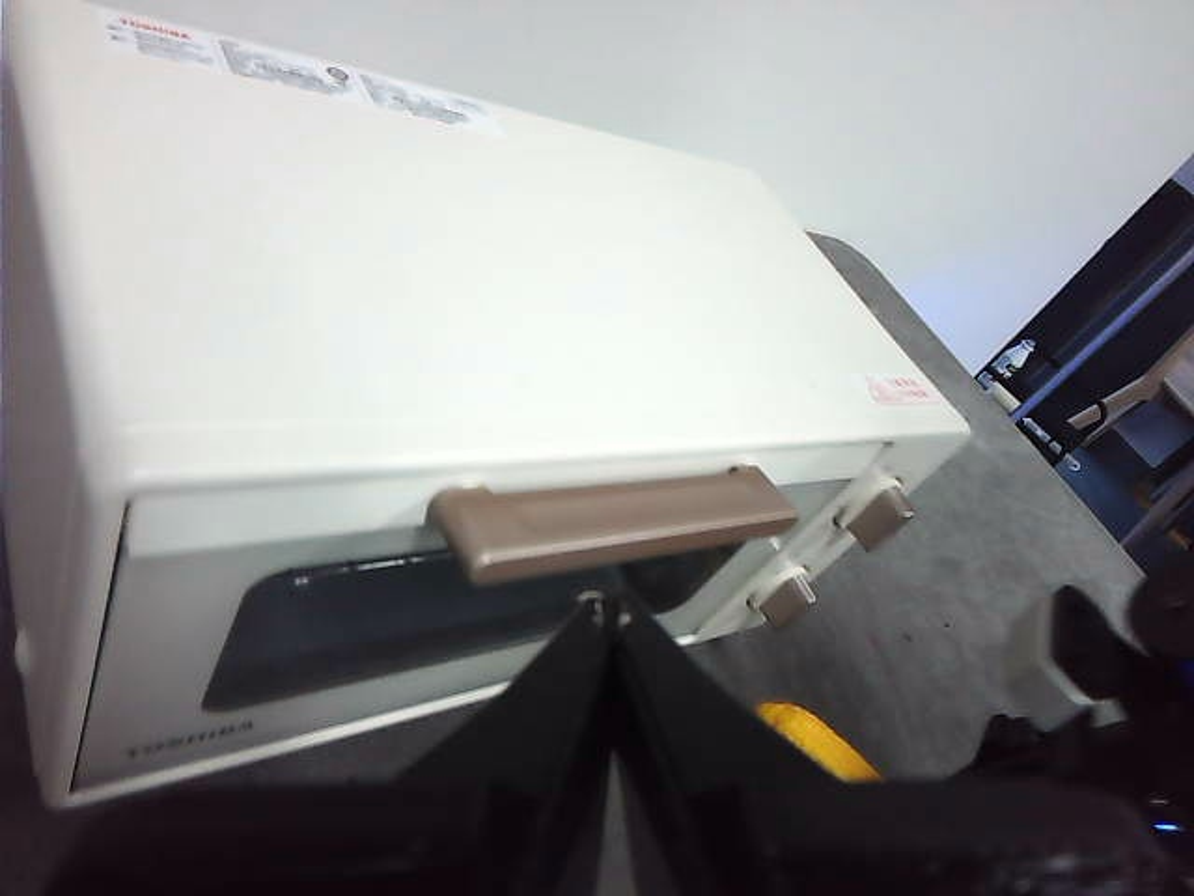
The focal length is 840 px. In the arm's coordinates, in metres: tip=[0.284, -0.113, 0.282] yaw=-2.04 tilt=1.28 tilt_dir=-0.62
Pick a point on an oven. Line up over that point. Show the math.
Oven: pixel (469, 318)
Going straight down, the gripper lands at: (462, 851)
Gap right in the image ≈ -0.025 m
Gap up in the image ≈ 0.161 m
Image right, in the arm's axes = (cos(yaw), sin(yaw)) = (cos(-2.04), sin(-2.04)) = (-0.452, -0.892)
Image up, in the arm's axes = (-sin(yaw), cos(yaw)) = (0.892, -0.452)
Move = gap right × image right + gap up × image up = -0.025 × (-0.452, -0.892) + 0.161 × (0.892, -0.452) = (0.155, -0.050) m
Target = tip + move = (0.284, -0.113) + (0.155, -0.050) = (0.439, -0.163) m
Distance to move = √(0.155² + (-0.050)²) = 0.163 m
Lined up before the move (within 0.02 m)? 0.163 ≥ 0.02, so no
